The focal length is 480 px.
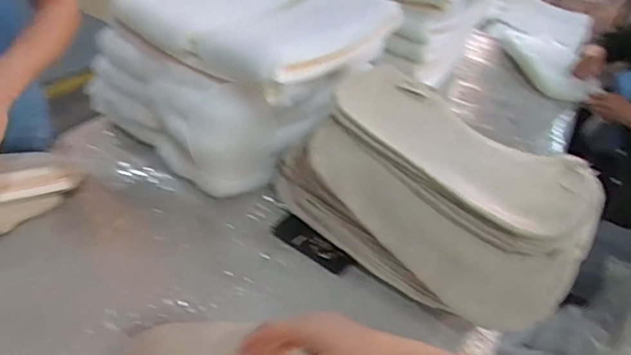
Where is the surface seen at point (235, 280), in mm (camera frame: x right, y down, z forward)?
(-141, 182, 853)

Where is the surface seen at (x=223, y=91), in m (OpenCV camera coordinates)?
(-0.174, -0.163, 0.915)

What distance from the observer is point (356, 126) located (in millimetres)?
809

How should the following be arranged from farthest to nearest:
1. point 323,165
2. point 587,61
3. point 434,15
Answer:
1. point 587,61
2. point 434,15
3. point 323,165

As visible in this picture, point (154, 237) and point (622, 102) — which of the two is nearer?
point (154, 237)

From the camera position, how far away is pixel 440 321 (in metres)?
0.814

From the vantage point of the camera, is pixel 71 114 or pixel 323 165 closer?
pixel 323 165

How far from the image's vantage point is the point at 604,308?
139.0 centimetres

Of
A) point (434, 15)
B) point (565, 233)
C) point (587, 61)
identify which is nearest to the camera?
point (565, 233)

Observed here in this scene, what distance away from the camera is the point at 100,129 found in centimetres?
109.0

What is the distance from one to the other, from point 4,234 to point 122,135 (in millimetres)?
320

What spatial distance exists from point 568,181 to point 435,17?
59.8cm

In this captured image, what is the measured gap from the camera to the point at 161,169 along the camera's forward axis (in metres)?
1.032

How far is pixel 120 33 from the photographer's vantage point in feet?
3.232

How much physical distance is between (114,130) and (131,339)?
53.9cm

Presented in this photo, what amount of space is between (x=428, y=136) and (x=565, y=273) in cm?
33.2

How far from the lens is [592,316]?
138.5 centimetres

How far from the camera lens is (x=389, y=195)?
780 mm

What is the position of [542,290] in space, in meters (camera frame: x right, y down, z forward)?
(0.336, 0.167, 0.713)

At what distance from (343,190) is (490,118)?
844mm

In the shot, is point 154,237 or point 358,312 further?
point 154,237

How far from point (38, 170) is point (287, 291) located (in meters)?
0.495

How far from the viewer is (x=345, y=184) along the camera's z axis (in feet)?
2.651
